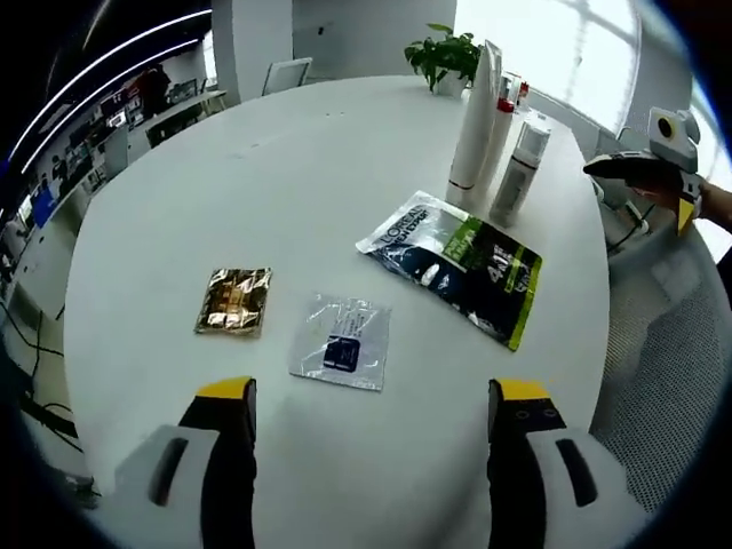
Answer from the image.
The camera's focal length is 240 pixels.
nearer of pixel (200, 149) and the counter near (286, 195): the counter near (286, 195)
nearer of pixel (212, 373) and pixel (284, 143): pixel (212, 373)
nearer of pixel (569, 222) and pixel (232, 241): pixel (232, 241)
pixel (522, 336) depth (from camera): 16.5 cm
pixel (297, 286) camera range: 18.9 cm
